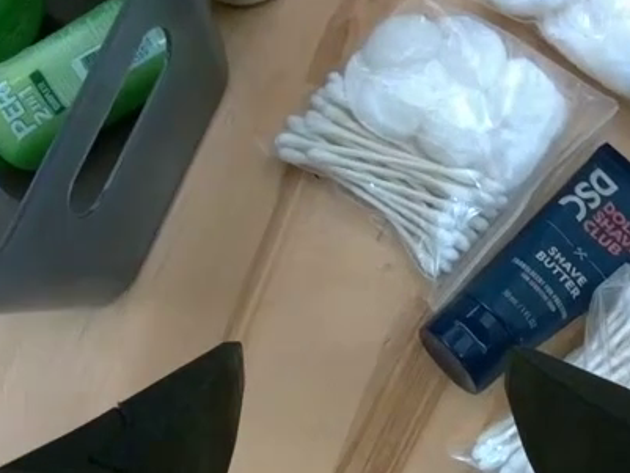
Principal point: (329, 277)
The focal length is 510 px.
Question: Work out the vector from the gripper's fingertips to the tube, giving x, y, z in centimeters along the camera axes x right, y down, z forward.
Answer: (6.4, -2.3, 5.7)

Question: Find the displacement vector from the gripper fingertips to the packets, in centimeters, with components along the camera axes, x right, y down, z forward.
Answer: (3.2, -7.2, 6.5)

